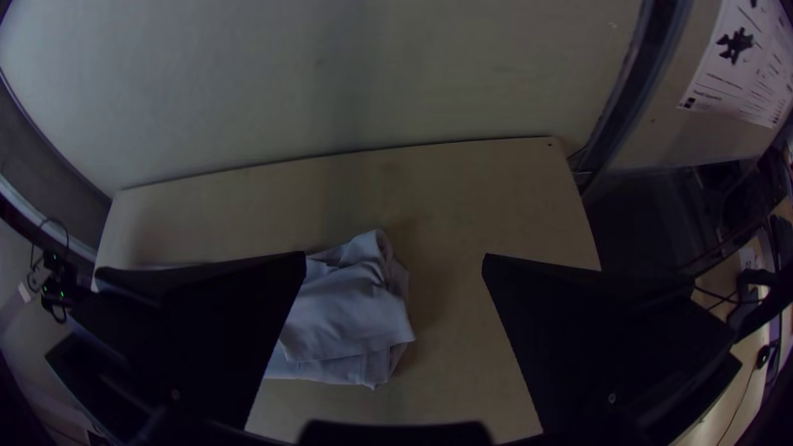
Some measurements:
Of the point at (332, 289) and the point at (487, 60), the point at (332, 289) is lower.
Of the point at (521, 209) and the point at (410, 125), the point at (410, 125) is higher.
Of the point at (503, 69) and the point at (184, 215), the point at (184, 215) is lower.
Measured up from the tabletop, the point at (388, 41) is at 19.5 centimetres.
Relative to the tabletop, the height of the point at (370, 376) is 2.1 centimetres.
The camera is 38.3 centimetres above the tabletop.
